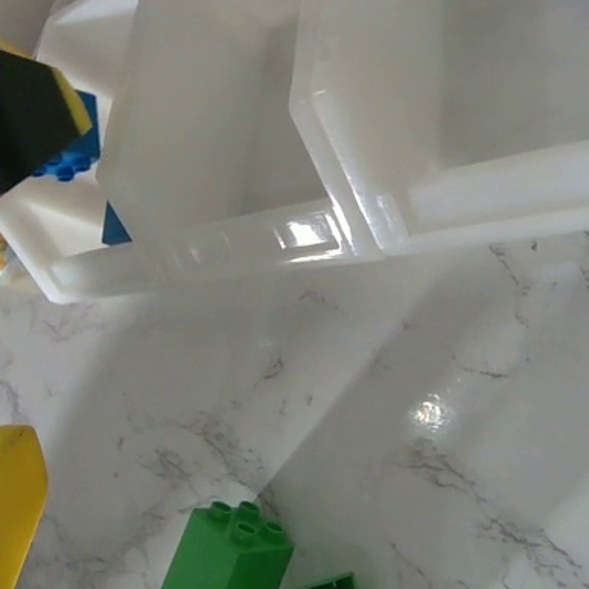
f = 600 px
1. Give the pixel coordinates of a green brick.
(230, 547)
